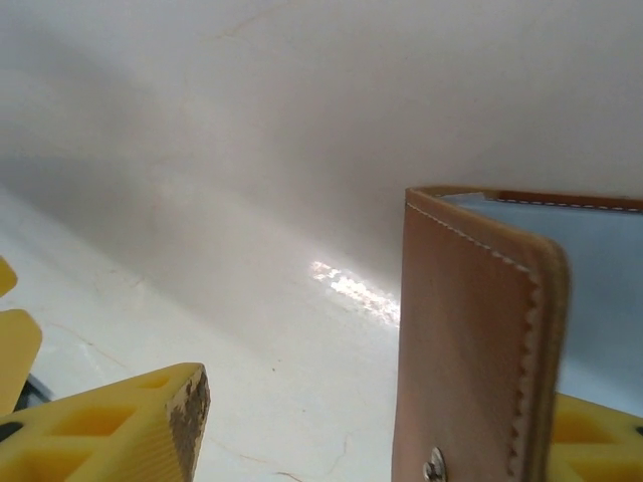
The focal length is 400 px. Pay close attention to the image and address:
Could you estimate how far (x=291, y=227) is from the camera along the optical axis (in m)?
0.143

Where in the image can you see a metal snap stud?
[433, 464]

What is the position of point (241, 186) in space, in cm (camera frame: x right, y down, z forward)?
(-2.9, -2.0, 14.8)

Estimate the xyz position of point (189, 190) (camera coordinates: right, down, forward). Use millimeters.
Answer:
(-52, -20, 158)

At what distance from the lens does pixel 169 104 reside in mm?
153

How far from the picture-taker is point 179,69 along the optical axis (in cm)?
14.8

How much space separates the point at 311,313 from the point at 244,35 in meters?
0.101

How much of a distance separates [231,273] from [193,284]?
0.022 meters

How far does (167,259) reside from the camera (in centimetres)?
17.1

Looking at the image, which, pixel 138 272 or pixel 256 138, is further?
pixel 138 272

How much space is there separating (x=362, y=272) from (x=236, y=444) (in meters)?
0.107

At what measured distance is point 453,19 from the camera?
4.25 inches

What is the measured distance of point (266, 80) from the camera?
134 millimetres

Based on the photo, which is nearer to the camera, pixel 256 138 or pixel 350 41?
pixel 350 41

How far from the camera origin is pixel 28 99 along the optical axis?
0.611ft

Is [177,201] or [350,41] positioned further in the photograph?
[177,201]

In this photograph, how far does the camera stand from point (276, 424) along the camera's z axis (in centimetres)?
16.6

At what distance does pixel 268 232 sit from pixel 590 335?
0.349ft
